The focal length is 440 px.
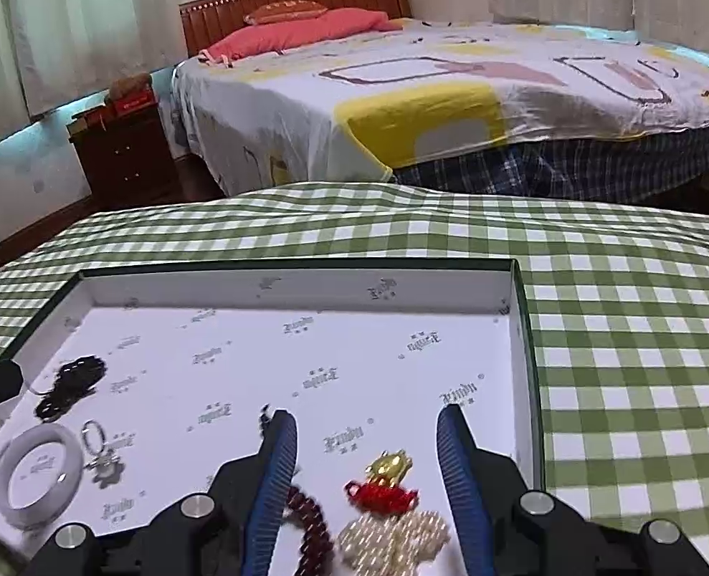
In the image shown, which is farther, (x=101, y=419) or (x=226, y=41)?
(x=226, y=41)

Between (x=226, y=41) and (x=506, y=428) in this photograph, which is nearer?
(x=506, y=428)

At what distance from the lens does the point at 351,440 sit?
0.635 ft

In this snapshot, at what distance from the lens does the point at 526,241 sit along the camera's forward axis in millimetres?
298

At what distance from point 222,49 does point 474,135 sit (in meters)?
1.804

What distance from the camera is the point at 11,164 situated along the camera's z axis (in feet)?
6.013

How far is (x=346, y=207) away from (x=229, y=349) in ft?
0.683

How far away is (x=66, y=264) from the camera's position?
41.2 centimetres

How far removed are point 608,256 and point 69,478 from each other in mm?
366

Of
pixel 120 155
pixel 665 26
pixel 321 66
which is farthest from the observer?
pixel 120 155

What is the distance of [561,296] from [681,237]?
147mm

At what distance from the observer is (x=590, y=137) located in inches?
23.39

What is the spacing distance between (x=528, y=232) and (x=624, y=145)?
523mm

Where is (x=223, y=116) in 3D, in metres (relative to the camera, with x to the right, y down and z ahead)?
(-0.311, -0.410, 0.955)

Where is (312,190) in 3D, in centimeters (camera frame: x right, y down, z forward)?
(-4.5, -10.2, 45.4)

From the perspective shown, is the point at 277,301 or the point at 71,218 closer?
the point at 277,301

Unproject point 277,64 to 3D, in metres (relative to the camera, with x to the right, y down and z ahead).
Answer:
(-0.220, -0.637, 1.118)

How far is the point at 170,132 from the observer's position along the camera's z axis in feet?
7.041

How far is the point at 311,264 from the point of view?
0.266 m

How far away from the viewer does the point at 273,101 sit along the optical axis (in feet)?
1.997

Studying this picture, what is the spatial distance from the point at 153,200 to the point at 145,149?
0.868 feet

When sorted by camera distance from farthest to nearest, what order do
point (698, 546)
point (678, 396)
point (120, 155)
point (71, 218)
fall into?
point (71, 218) → point (120, 155) → point (678, 396) → point (698, 546)

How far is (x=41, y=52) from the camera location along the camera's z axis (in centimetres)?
156.9
